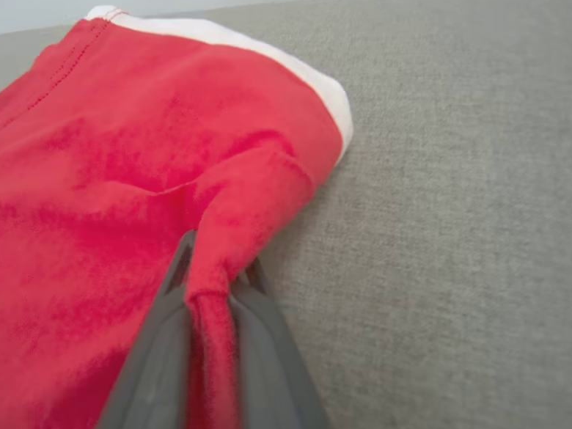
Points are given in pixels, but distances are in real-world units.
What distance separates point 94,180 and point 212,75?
5.7cm

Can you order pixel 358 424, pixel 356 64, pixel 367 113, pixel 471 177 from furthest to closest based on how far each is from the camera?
1. pixel 356 64
2. pixel 367 113
3. pixel 471 177
4. pixel 358 424

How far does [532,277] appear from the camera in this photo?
0.114 m

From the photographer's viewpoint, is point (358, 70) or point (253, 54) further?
point (358, 70)

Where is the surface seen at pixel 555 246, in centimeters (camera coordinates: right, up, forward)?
(8.0, -1.0, 11.9)

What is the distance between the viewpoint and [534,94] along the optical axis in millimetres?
164

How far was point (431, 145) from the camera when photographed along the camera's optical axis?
153 mm

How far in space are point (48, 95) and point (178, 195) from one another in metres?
0.100

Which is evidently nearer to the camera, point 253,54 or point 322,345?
point 322,345

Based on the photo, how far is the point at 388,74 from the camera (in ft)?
0.620

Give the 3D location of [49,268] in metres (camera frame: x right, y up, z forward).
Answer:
(-0.079, -0.018, 0.110)

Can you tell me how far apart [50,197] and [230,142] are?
6.8cm

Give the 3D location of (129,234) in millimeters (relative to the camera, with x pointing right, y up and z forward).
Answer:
(-52, -6, 115)

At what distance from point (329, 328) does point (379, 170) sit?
0.219 feet

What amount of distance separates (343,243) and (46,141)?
4.82 inches

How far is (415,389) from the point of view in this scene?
98mm

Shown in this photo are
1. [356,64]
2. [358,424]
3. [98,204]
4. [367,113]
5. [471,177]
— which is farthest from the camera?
[356,64]

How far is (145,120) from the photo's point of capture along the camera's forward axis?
5.02 inches

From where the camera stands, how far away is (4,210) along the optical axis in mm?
119

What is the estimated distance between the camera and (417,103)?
6.71 inches

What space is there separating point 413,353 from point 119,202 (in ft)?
0.330

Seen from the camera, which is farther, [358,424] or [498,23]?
[498,23]

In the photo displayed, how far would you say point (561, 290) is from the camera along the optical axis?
11.1 cm
